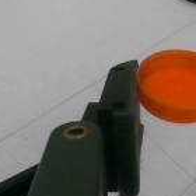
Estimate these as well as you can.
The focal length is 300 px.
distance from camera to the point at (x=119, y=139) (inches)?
3.2 inches
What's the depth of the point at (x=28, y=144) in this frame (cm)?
18.3 centimeters
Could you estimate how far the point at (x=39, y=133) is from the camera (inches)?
7.3 inches
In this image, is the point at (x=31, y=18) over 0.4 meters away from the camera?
Nope
